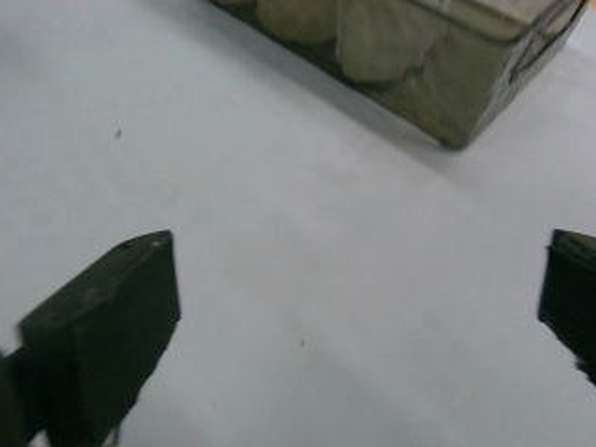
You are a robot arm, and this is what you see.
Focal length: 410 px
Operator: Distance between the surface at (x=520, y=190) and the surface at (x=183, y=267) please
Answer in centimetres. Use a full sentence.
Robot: The distance from the surface at (x=520, y=190) to the surface at (x=183, y=267) is 19.1 cm.
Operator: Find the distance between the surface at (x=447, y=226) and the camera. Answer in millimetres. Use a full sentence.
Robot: Along the camera's viewing axis, the surface at (x=447, y=226) is 215 mm out.
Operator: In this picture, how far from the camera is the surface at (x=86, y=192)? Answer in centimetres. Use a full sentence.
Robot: The estimated depth of the surface at (x=86, y=192) from the camera is 23.9 cm.
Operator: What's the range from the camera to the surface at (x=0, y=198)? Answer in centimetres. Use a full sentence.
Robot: The surface at (x=0, y=198) appears at a camera distance of 24.1 cm.
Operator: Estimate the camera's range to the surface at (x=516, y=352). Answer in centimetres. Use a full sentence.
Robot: From the viewpoint of this photo, the surface at (x=516, y=352) is 18.1 cm away.
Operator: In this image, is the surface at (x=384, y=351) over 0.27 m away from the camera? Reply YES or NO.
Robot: NO
